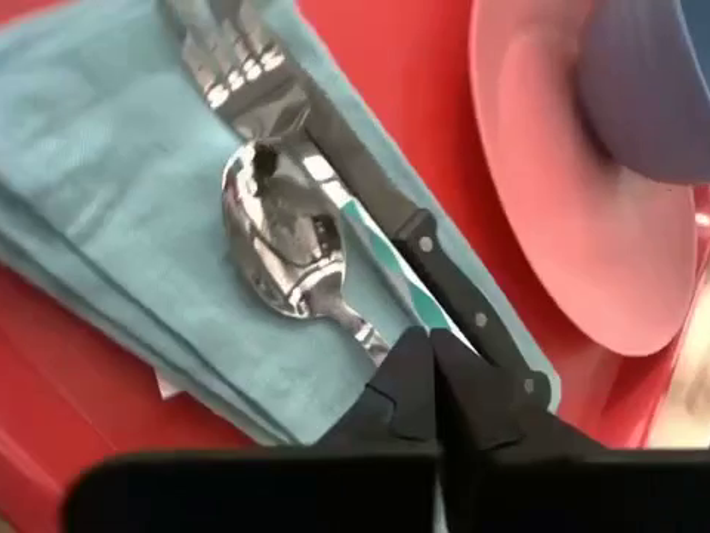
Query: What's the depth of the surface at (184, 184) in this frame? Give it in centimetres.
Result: 14.2 cm.
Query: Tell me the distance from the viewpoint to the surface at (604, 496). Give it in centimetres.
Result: 3.6 cm.
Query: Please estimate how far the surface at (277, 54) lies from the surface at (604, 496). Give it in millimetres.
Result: 164 mm.
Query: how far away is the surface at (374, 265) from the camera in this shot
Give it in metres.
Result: 0.176 m.
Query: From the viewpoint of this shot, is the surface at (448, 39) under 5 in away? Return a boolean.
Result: False
